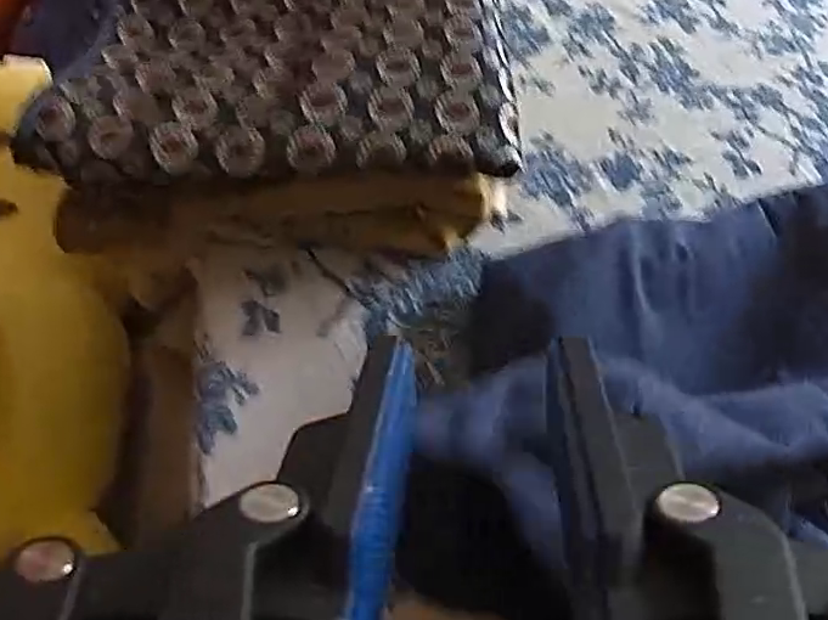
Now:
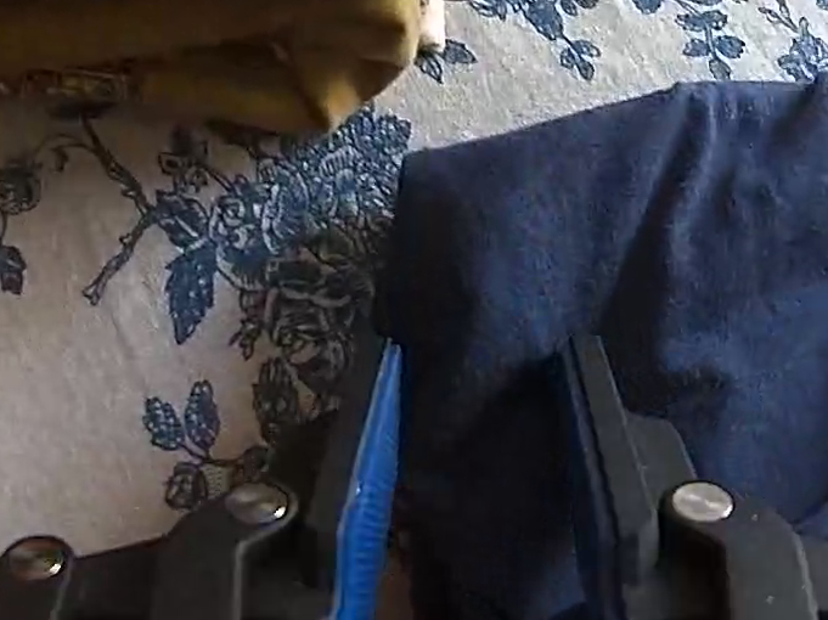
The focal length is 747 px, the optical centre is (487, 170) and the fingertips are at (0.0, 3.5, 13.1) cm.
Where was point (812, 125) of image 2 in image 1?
[712, 243]
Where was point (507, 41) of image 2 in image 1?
[540, 211]
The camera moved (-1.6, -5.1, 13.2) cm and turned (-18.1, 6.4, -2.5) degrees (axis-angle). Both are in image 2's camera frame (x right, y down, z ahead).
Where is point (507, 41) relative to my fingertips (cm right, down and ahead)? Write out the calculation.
Same point in image 1: (540, 211)
Lens distortion: small
With the camera's turn undone = (540, 211) rotated by (18.1, -6.4, 2.5) degrees = (460, -29)
Parallax in y = -29 - 41 = -70 px
Pixels from centre = -29 - 170 = -199 px
Depth = (focal length · move down - pixels from centre · move ahead) / parallax = (747 · (-5.1) - (-199) · 13.2) / (-70) = (-3809.7 - (-2626.8)) / (-70) = -1182.9 / (-70) = 16.9 cm
Right of the camera = (x - centre x) · depth / focal length = (507 - 487) · 16.9 / 747 = 0.5 cm
Down from the camera = (y - centre y) · depth / focal length = (41 - 170) · 16.9 / 747 = -2.9 cm
From the fingertips = (right, down, depth) - fingertips = (0.5, -2.9, 16.9) - (0.0, 3.5, 13.1) = (0.5, -6.4, 3.8) cm
Between the fingers? no
